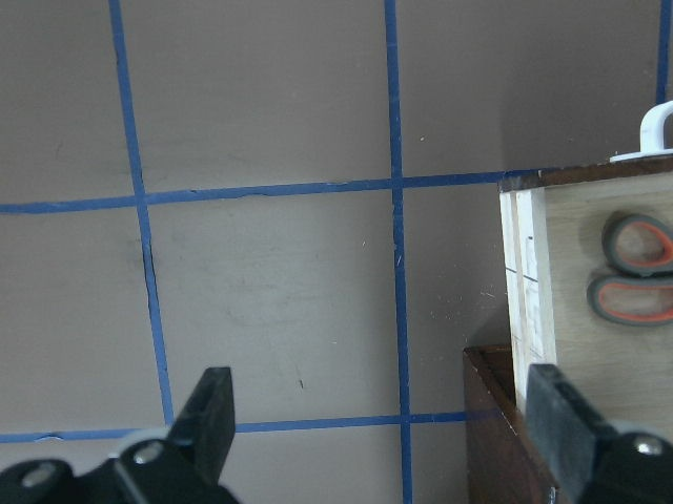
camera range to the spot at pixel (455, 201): 46 cm.
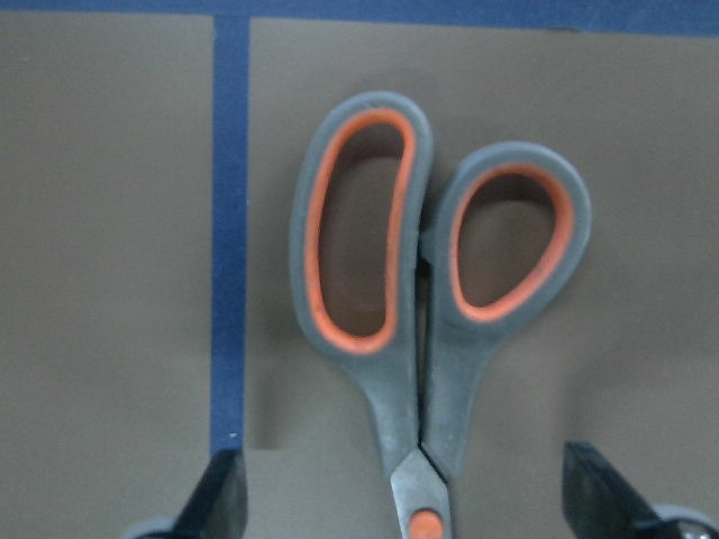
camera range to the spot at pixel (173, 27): 14 cm.
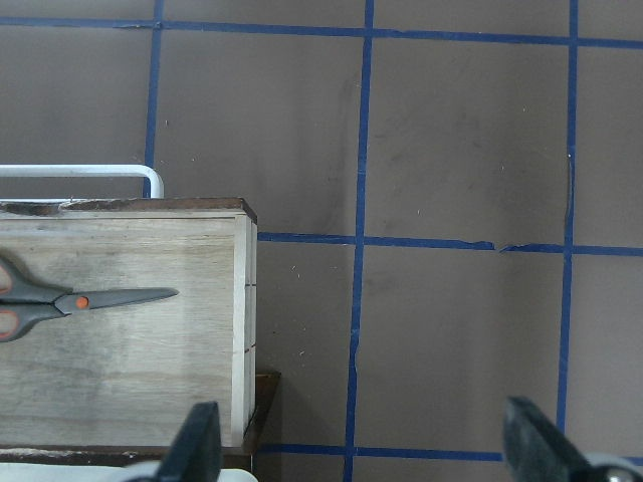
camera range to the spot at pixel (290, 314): 53 cm.
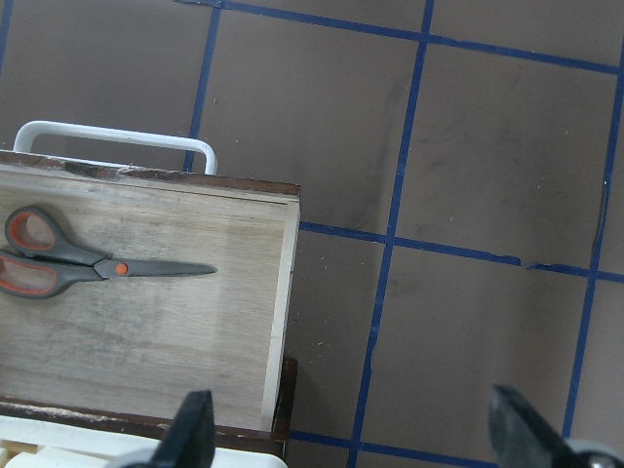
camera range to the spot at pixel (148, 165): 52 cm.
